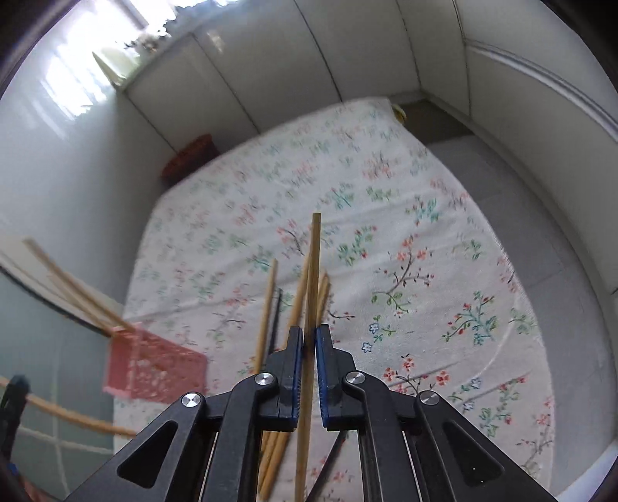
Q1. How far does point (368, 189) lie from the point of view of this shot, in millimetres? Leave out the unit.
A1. 276

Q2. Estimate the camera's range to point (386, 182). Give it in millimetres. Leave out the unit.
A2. 270

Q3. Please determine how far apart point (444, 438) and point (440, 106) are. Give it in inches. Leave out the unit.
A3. 47.9

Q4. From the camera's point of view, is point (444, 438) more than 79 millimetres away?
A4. Nope.

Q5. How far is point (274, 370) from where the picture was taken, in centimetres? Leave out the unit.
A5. 8.8

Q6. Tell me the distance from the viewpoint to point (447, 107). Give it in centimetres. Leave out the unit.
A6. 70.8

